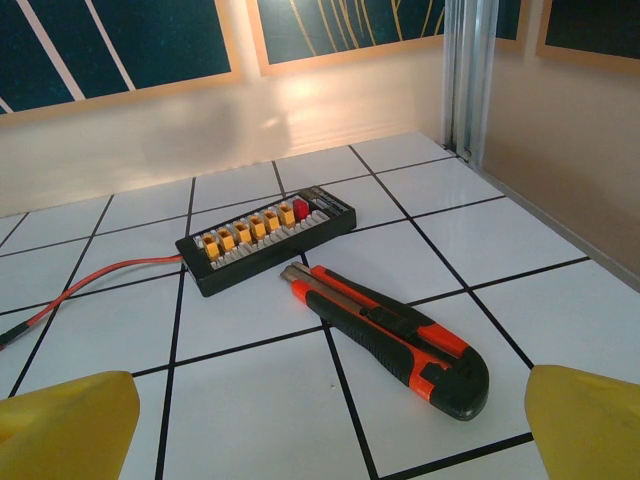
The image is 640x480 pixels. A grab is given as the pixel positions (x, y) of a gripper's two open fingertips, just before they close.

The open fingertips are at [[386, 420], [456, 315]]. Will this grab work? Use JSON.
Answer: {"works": true}

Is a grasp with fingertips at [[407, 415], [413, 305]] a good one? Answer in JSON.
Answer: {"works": true}

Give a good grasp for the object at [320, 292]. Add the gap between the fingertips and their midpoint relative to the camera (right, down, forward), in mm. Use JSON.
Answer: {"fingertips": [[332, 353], [417, 299]], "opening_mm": 70, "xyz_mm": [36, 51, 248]}

